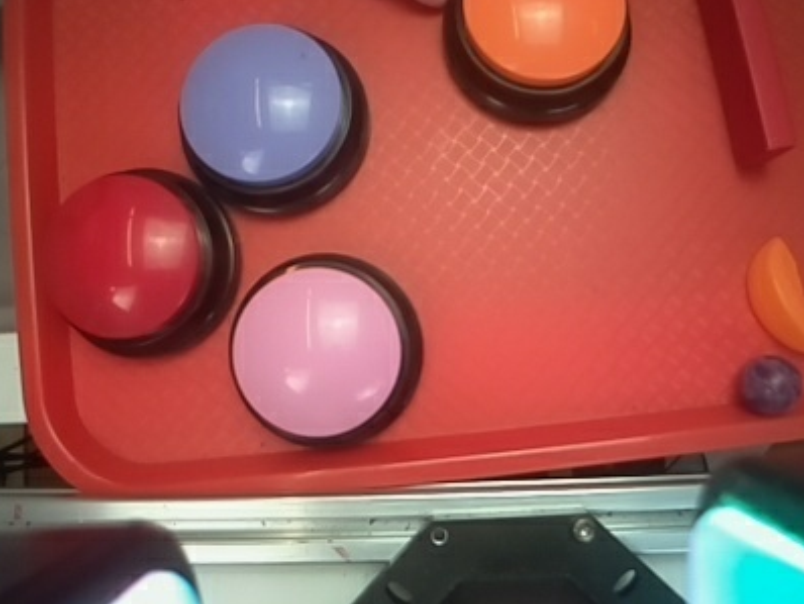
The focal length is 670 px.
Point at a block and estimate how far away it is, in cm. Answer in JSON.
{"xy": [742, 61], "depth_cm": 29.4}
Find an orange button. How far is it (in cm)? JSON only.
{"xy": [542, 17], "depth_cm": 28.2}
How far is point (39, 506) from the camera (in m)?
0.310
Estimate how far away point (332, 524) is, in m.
0.298
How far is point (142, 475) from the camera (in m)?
0.304
